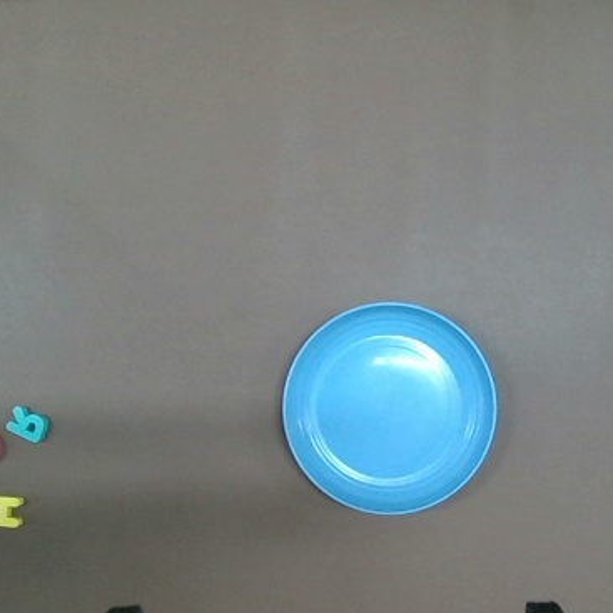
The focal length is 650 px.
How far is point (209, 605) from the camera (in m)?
0.631
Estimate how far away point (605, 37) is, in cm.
60.9
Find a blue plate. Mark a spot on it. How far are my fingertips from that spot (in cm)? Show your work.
Where the fingertips would meet: at (336, 612), depth: about 16.4 cm
Blue plate: at (388, 391), depth: about 61.5 cm
Ahead = object depth - fingertip depth = 61.5 - 16.4 = 45.1 cm
Right of the fingertips: about 1.9 cm
Down from the fingertips: about -4.6 cm
Straight-line distance = sqrt(ahead^2 + right^2 + down^2) = sqrt(45.1^2 + 1.9^2 + (-4.6)^2) = 45.4 cm
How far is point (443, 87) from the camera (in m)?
0.612
